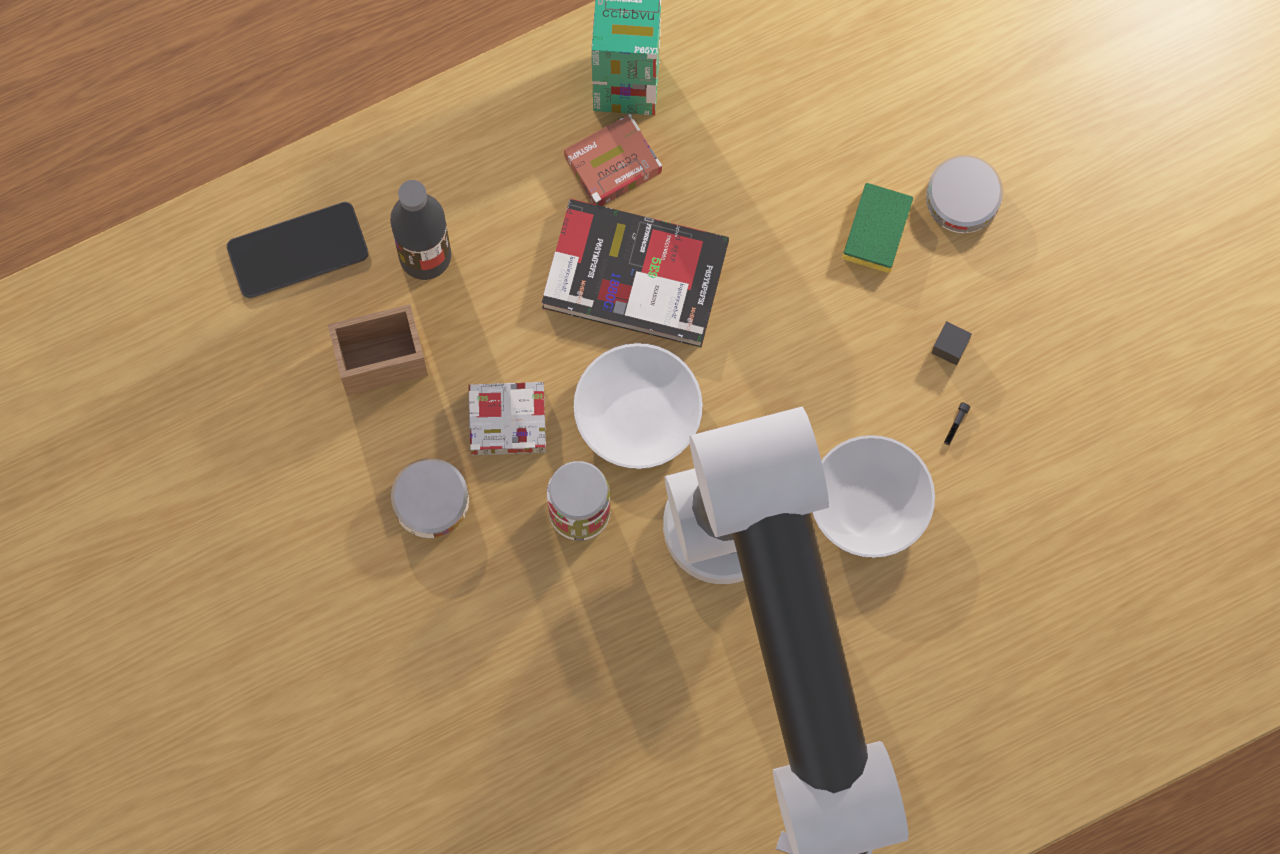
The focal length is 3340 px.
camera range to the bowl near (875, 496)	3.72m
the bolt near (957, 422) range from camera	3.73m
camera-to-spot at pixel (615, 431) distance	3.73m
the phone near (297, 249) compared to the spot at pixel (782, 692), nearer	The spot at pixel (782, 692)
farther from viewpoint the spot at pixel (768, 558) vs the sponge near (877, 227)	The sponge near (877, 227)
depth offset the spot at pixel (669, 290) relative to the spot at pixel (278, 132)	-1.02m
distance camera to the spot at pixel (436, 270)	3.76m
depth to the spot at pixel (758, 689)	3.67m
